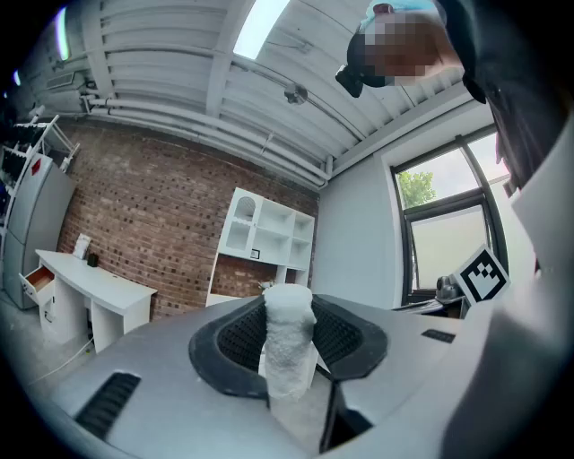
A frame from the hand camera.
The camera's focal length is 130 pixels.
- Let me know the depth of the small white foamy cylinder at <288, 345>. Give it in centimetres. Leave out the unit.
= 9
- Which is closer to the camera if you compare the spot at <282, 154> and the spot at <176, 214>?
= spot at <176, 214>
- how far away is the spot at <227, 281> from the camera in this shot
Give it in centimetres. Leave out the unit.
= 132
